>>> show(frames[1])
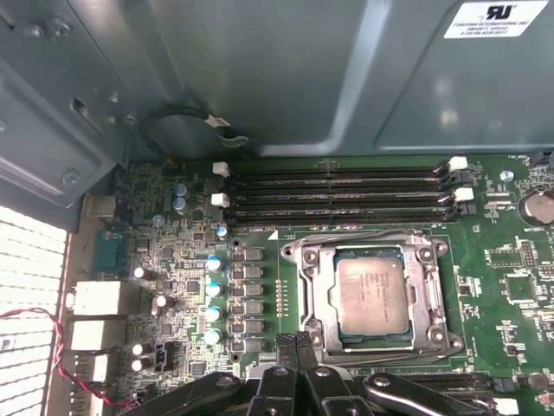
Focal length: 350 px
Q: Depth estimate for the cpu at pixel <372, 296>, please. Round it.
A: About 8 inches.
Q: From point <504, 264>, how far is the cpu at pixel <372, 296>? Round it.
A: About 3 inches.
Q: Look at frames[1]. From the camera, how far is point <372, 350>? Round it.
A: About 8 inches.
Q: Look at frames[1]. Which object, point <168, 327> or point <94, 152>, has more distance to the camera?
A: Point <168, 327>.
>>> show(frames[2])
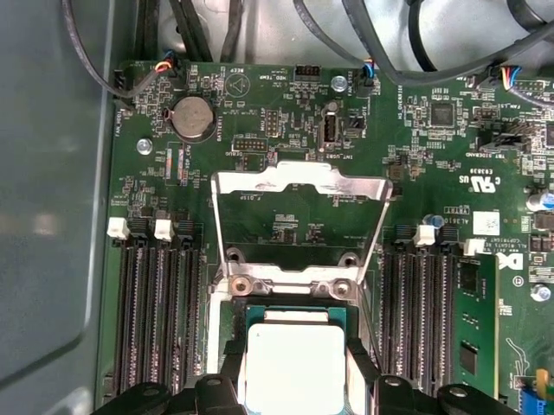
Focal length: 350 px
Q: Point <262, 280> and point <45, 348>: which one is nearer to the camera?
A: Point <45, 348>.
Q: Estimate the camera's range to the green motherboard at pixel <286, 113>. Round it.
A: About 7 inches.
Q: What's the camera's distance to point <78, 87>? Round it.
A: About 6 inches.
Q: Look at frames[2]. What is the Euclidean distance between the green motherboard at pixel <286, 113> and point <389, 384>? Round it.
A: About 5 inches.
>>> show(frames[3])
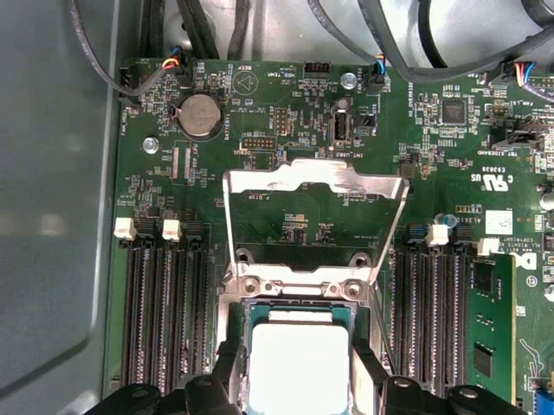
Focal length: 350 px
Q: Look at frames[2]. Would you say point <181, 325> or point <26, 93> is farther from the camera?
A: Point <181, 325>.
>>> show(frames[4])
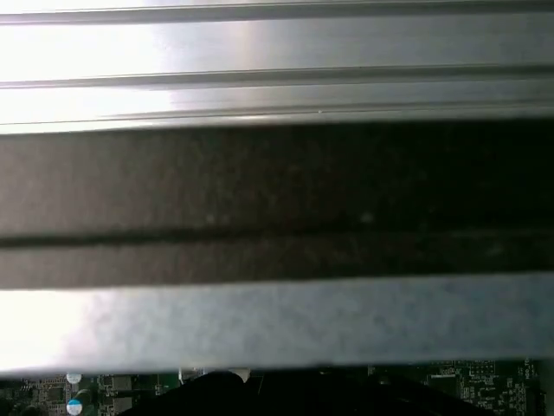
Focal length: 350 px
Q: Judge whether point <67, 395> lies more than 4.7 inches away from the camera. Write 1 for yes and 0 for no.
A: 1
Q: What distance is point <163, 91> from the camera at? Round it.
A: About 8 inches.
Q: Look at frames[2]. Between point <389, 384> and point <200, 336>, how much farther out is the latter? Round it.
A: About 2 inches.
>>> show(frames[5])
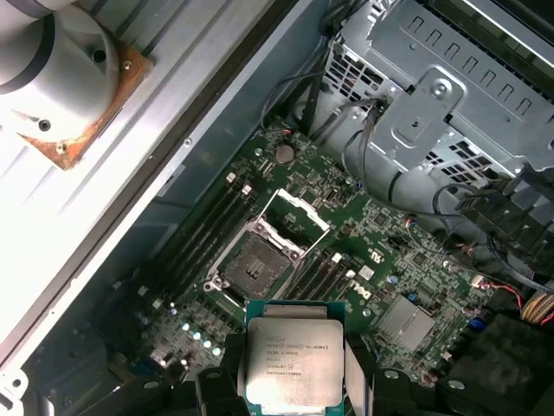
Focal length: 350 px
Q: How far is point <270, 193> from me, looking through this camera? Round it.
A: About 14 inches.
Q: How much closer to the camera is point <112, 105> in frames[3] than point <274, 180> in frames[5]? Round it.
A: 8 inches.
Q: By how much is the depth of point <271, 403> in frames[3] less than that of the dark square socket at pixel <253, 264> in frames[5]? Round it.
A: 8 inches.
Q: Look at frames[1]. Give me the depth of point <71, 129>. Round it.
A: About 6 inches.
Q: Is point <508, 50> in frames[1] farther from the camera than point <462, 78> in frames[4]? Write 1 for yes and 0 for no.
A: 0
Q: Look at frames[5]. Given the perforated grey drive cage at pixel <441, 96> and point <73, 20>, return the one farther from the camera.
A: Point <73, 20>.
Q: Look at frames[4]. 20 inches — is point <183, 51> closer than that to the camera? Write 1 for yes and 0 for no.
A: 1
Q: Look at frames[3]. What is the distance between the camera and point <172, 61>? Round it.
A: About 6 inches.
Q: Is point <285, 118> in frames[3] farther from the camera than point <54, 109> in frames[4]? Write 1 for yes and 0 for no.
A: 0
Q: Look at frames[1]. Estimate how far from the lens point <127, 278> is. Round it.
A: About 8 inches.
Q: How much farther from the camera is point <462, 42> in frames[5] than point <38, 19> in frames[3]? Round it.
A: 7 inches.
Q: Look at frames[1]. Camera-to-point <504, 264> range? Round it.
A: About 8 inches.
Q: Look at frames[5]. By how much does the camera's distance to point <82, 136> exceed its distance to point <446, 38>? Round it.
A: About 4 inches.
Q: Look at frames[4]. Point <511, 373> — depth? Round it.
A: About 7 inches.
